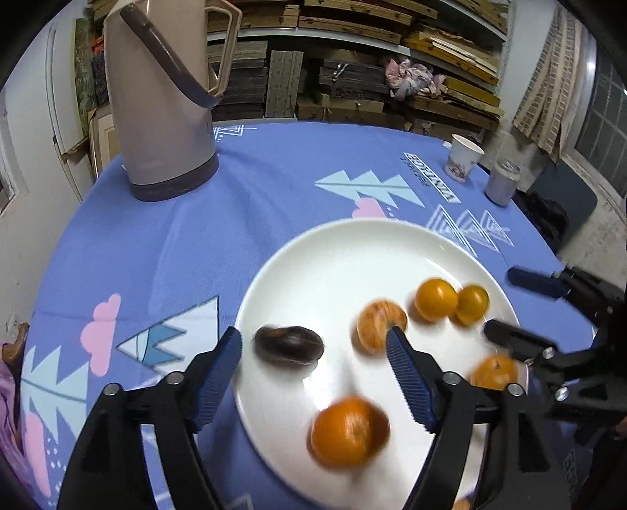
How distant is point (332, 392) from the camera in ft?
0.514

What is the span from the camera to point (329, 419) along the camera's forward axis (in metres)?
0.113

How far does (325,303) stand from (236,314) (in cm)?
7.6

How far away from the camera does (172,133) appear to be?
23.2cm

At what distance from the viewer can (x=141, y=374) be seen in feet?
0.480

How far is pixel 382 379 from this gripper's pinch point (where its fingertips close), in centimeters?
8.0

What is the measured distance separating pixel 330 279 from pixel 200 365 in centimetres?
14.6

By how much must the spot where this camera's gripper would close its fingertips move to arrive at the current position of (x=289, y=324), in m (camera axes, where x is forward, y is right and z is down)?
(0.050, -0.019, 0.009)

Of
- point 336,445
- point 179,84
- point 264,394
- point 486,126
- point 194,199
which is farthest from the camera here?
point 486,126

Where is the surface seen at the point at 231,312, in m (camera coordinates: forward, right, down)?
(0.195, -0.071, 0.039)

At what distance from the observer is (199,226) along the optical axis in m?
0.257

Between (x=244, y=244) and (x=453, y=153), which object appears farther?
(x=453, y=153)

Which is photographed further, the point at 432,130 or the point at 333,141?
the point at 432,130

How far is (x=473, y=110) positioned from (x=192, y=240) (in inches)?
64.47

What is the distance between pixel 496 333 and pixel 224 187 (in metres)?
0.345

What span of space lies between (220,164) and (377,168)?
0.266 metres

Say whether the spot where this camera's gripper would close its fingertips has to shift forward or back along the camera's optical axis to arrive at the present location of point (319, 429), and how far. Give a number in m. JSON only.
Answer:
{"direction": "back", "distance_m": 0.019}

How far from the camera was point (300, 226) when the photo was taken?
0.269 metres

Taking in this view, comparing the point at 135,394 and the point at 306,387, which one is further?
the point at 306,387

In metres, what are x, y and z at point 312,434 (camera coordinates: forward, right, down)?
(0.115, -0.001, 0.096)

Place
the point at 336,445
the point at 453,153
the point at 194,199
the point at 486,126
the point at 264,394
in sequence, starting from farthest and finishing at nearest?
the point at 486,126
the point at 453,153
the point at 194,199
the point at 264,394
the point at 336,445

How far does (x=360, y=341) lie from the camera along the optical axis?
0.184 metres

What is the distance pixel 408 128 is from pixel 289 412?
146.3 centimetres

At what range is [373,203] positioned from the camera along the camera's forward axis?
313 millimetres

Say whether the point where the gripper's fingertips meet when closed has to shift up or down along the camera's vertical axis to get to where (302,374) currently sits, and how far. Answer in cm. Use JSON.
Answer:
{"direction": "down", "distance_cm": 4.3}

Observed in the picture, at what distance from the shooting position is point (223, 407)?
145mm

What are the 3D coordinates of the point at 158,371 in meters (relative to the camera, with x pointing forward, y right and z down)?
(0.152, -0.126, 0.084)
